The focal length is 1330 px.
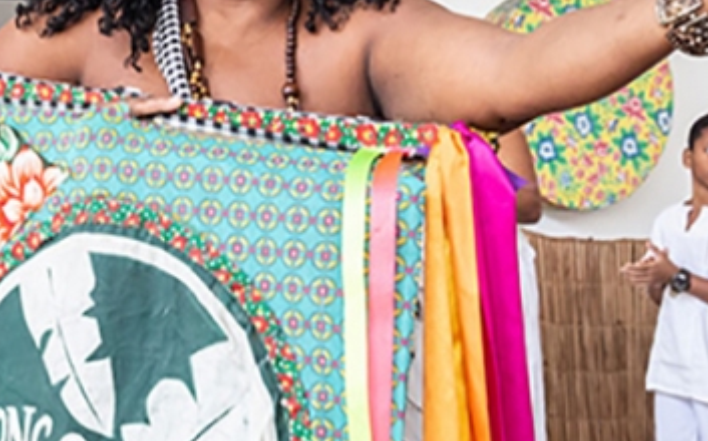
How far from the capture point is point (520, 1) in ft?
19.7

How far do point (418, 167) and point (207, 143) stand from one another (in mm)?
252

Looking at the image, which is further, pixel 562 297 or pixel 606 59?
pixel 562 297

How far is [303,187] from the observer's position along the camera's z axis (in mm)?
1482

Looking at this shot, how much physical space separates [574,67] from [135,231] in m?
0.53

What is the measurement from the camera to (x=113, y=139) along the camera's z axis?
1.56 meters

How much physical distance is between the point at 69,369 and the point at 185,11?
1.79ft

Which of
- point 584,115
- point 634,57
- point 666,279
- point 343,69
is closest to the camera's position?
point 634,57

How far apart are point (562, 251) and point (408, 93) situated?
459cm

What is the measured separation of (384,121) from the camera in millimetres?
1516

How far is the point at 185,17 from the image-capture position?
179 centimetres

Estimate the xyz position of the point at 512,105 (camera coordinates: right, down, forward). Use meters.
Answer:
(0.18, -0.13, 1.50)

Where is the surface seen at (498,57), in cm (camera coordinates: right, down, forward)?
(16, -18, 151)

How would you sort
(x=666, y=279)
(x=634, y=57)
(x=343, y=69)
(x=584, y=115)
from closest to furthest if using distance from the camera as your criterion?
(x=634, y=57) < (x=343, y=69) < (x=666, y=279) < (x=584, y=115)

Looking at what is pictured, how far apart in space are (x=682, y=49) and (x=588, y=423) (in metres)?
4.97

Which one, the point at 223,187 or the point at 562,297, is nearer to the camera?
the point at 223,187

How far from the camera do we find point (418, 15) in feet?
5.49

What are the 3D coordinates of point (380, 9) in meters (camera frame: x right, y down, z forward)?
(0.03, -0.27, 1.71)

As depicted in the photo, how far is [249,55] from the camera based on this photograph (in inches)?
68.9

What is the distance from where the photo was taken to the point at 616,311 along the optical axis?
6.19 m

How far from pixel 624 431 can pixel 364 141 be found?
16.6ft

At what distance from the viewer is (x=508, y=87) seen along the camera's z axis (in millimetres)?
1494
